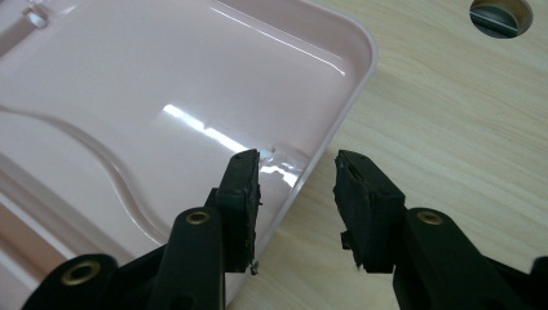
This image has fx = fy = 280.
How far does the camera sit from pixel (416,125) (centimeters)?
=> About 22.6cm.
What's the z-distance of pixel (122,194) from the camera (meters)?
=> Close to 0.211m.
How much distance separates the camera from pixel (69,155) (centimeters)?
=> About 22.0cm from the camera.
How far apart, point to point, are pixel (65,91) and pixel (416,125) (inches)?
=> 11.7in or so.
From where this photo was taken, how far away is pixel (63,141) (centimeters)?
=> Roughly 22.4cm from the viewpoint.
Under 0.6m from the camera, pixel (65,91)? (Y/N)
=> Y
